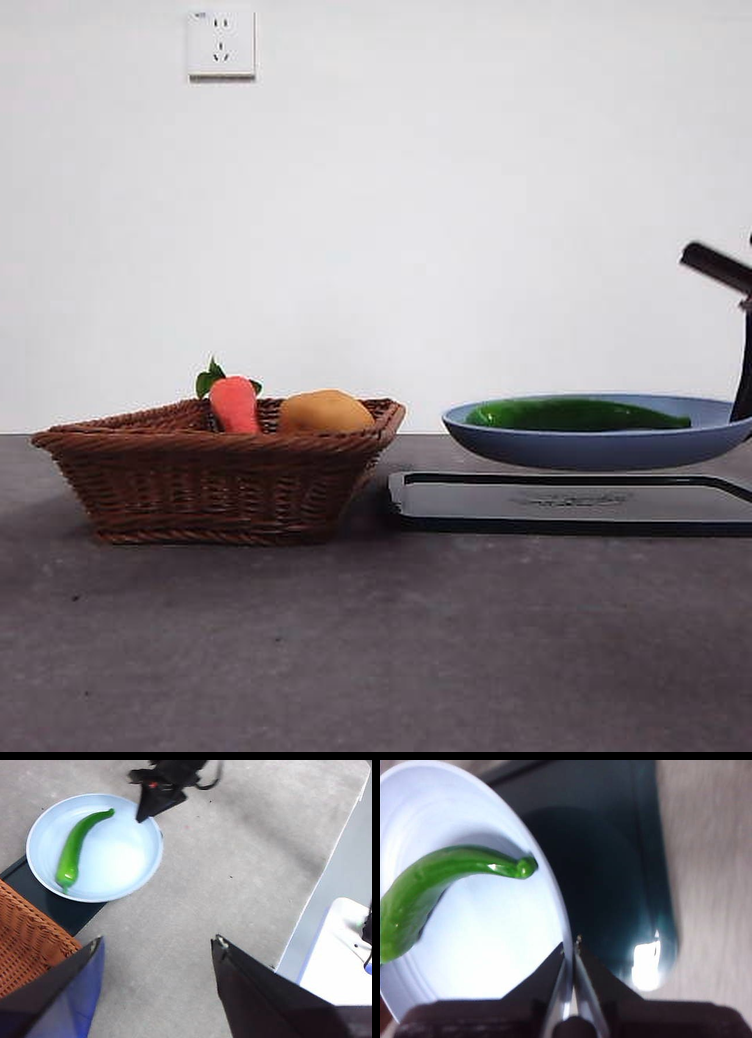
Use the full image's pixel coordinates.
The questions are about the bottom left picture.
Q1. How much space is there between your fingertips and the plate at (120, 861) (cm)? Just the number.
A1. 43.1

